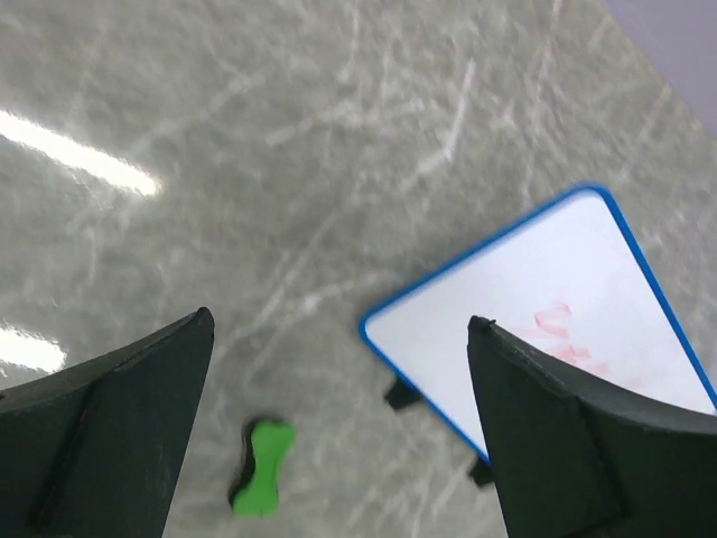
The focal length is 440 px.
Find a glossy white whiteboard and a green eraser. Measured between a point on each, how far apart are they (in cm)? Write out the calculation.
Glossy white whiteboard: at (564, 279), depth ≈ 32.8 cm
Green eraser: at (270, 439), depth ≈ 33.6 cm
Gap across the image ≈ 25.4 cm
Depth gap = 33.6 − 32.8 = 0.8 cm
Straight-line distance = √(gap across the image² + depth gap²) = √(25.4² + 0.8²) = 25.4 cm
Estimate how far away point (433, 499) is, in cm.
44.6
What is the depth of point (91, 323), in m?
0.290
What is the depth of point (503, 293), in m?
0.337
